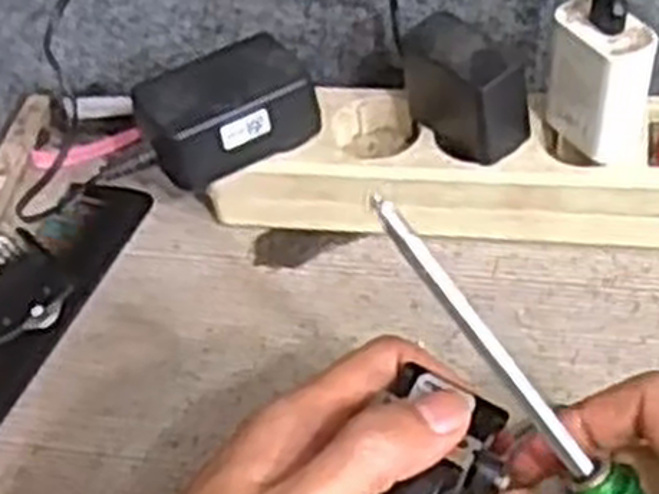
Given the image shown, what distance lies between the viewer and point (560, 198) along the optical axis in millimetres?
465

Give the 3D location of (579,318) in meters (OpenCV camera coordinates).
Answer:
(0.101, 0.029, 0.459)

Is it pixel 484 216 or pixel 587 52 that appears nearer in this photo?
pixel 587 52

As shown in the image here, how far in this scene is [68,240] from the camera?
0.520 meters

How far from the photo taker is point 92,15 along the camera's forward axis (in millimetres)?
543

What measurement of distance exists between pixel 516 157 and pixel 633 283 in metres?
0.071

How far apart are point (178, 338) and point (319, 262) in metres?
0.069

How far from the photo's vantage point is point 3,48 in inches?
22.25

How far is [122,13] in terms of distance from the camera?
0.538 meters

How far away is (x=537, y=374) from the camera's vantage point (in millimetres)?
441

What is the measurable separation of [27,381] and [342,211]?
146 millimetres

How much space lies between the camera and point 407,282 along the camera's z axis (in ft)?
1.579

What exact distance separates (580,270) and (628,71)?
0.088 meters

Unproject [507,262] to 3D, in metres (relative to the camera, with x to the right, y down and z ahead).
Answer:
(0.075, 0.006, 0.483)

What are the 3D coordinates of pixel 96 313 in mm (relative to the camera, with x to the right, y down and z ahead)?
(-97, 28, 488)

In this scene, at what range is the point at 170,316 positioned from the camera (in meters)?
0.485

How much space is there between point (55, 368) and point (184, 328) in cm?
5.4

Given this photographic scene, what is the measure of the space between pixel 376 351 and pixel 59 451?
0.145m

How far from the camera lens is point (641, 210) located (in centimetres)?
46.0
